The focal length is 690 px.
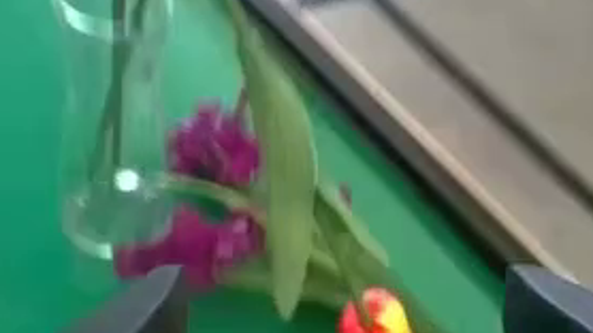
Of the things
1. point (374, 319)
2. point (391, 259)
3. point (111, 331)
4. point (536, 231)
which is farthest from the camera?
point (536, 231)

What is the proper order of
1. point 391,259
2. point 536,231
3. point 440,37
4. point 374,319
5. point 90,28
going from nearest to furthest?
point 90,28
point 374,319
point 391,259
point 536,231
point 440,37

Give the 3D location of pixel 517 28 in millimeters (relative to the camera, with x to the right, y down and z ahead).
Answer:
(670, -416, 2098)

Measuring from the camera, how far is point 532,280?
9.7 centimetres

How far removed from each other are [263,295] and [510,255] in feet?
0.470

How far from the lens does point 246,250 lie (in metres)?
0.331

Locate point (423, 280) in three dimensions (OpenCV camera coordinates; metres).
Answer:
(0.070, 0.063, 0.379)

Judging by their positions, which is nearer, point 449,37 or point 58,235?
point 58,235

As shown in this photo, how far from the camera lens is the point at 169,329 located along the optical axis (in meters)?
0.093

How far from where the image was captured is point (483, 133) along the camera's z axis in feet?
5.742

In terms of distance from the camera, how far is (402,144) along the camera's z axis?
1.426 feet

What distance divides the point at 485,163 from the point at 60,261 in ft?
4.767

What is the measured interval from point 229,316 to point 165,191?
0.076 metres

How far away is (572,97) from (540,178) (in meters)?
0.371

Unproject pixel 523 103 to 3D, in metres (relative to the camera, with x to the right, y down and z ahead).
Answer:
(0.613, -0.169, 1.861)

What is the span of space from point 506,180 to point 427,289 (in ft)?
4.431

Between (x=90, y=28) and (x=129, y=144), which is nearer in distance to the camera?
(x=90, y=28)

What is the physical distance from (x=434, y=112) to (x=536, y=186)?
0.315 meters

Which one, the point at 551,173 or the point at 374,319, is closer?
the point at 374,319

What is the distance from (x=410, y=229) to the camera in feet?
1.320

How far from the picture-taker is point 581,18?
220.5cm

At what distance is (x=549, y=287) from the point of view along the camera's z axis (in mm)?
94

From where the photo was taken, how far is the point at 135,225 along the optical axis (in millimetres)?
359
